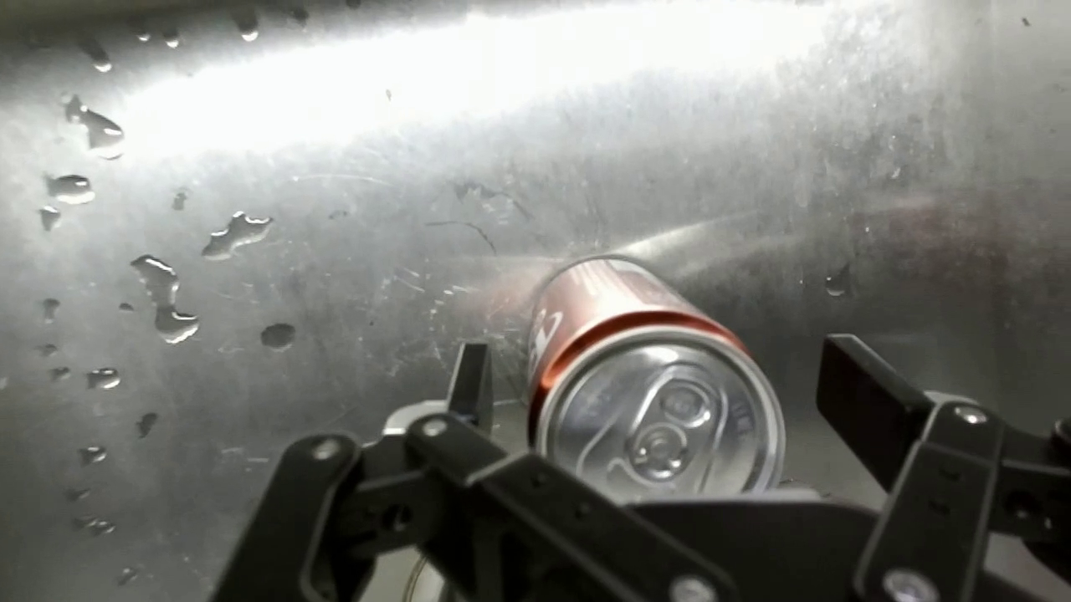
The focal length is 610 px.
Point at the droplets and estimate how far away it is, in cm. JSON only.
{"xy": [74, 191], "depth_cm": 20.4}
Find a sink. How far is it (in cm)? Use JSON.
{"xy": [502, 75], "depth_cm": 20.6}
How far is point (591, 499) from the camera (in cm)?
8.9
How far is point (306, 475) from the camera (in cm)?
10.0
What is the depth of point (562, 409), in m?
0.147
